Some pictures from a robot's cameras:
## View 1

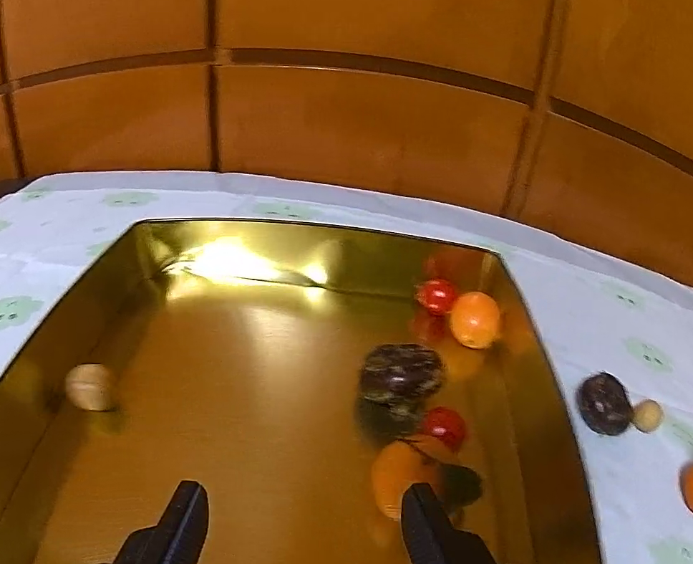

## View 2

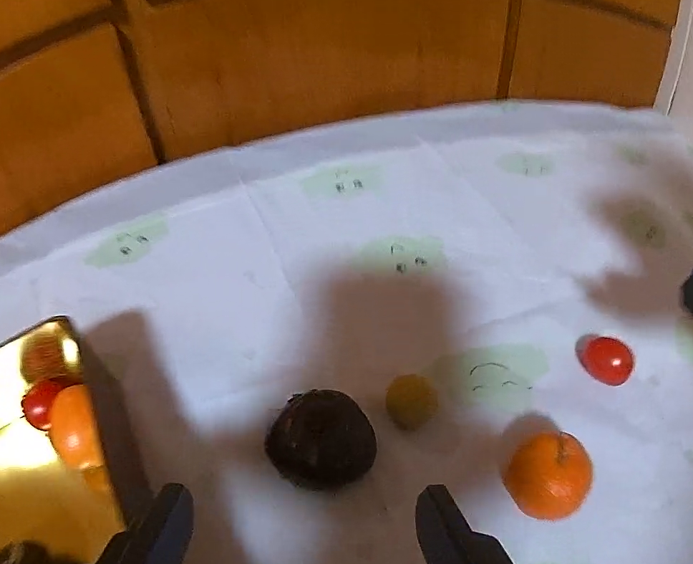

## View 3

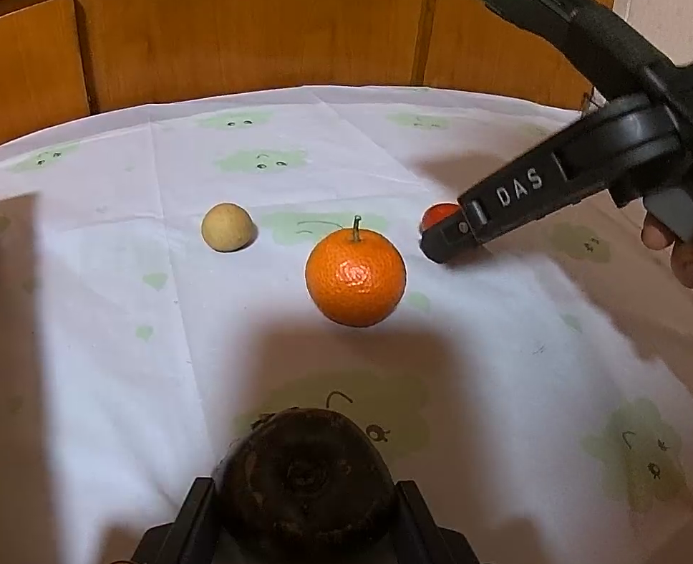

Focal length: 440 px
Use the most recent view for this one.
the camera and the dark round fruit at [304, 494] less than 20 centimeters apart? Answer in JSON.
{"result": true}
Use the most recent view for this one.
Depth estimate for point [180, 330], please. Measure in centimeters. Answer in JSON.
{"result_cm": 17}
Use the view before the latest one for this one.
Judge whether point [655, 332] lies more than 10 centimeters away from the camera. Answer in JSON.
{"result": true}
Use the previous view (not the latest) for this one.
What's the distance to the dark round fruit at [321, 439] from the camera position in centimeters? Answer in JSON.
{"result_cm": 17}
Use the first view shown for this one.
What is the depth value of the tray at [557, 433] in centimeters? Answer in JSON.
{"result_cm": 19}
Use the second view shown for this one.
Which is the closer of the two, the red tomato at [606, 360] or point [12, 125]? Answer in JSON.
{"result": "red tomato at [606, 360]"}
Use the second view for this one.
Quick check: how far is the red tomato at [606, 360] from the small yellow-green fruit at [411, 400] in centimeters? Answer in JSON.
{"result_cm": 12}
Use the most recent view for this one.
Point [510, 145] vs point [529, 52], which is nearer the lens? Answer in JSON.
{"result": "point [510, 145]"}
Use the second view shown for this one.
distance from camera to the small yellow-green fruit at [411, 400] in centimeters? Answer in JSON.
{"result_cm": 19}
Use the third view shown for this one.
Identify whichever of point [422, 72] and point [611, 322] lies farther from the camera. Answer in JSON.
{"result": "point [422, 72]"}
